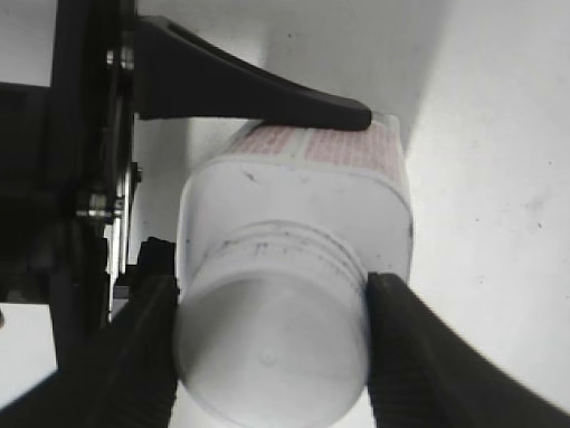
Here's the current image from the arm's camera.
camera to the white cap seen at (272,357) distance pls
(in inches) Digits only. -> 4.1
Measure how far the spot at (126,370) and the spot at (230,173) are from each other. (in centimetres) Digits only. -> 5.3
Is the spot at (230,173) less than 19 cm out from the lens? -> Yes
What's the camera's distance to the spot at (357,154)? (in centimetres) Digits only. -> 13.5
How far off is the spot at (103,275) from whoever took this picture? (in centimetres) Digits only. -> 17.2
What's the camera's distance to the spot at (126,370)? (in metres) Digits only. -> 0.082
